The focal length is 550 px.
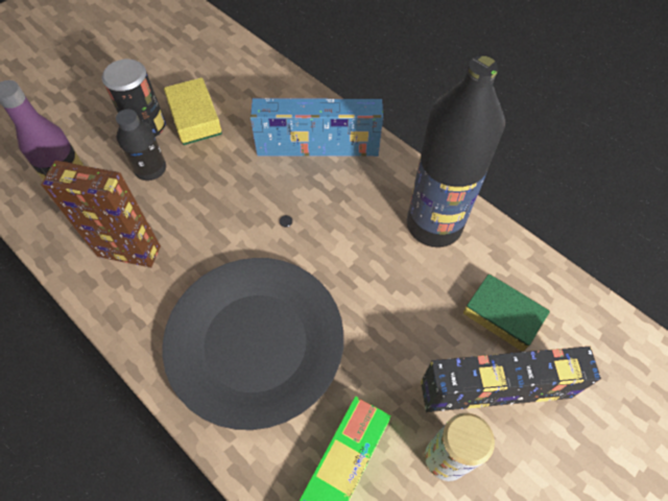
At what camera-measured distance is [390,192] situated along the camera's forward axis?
879mm

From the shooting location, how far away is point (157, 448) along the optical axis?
127.5cm

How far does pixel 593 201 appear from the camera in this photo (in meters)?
1.613

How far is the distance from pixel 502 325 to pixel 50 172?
1.984ft

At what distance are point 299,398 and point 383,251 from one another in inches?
9.99

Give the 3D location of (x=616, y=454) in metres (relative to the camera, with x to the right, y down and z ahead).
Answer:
(0.352, 0.254, 0.688)

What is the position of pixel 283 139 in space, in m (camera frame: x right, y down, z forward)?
(-0.080, -0.177, 0.877)

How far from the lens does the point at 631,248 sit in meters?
1.537

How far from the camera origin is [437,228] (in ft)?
2.566

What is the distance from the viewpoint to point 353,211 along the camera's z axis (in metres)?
0.861

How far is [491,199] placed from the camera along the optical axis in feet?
5.299

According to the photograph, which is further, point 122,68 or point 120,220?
point 122,68

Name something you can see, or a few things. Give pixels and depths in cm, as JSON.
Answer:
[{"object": "box", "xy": [508, 378], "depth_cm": 64.0}, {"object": "sponge", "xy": [193, 111], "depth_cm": 91.2}, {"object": "can", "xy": [459, 447], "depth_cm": 56.3}]

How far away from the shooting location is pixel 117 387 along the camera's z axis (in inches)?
52.88

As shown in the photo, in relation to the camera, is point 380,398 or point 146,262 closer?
point 380,398

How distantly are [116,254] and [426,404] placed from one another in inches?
18.89

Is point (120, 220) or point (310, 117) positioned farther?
point (310, 117)

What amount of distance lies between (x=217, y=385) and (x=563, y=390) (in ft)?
1.427
